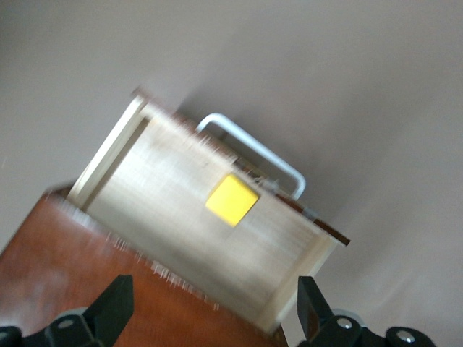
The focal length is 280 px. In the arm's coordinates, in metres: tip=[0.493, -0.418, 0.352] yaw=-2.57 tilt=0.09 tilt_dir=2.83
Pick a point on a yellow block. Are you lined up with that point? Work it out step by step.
Yellow block: at (232, 198)
Spot straight below the gripper: (217, 197)
Offset right in the picture ≈ 0.021 m
Offset up in the picture ≈ -0.001 m
Picture right, in the arm's axes = (cos(yaw), sin(yaw)) = (cos(-2.57), sin(-2.57)) = (-0.841, -0.541)
Picture up, in the arm's axes = (-sin(yaw), cos(yaw)) = (0.541, -0.841)
Move = offset right × picture right + offset up × picture up = 0.021 × (-0.841, -0.541) + (-0.001) × (0.541, -0.841) = (-0.018, -0.011) m
Target = tip + move = (0.493, -0.418) + (-0.018, -0.011) = (0.475, -0.429) m
Length of the move = √((-0.018)² + (-0.011)²) = 0.021 m
Lined up (within 0.02 m)? 0.021 ≥ 0.02, so no
